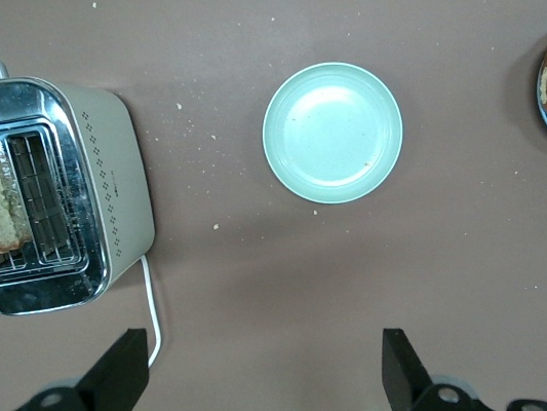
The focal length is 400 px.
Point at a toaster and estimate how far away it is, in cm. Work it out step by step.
Location: (64, 143)
Edges: (57, 84), (57, 309)
Span in pixels = 309 - 84 = 225 px
Actual span ≈ 24.0 cm
Distance from the camera = focal length · actual span / span in pixels = 400 · 24.0 / 225 = 42.7 cm
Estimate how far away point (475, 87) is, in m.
0.584
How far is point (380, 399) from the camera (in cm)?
66.2
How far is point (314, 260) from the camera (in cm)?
62.0
